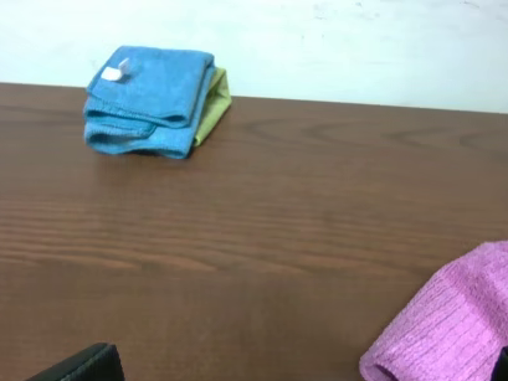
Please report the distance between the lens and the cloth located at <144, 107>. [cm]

about 43 cm

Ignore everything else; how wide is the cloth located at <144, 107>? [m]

about 0.12 m

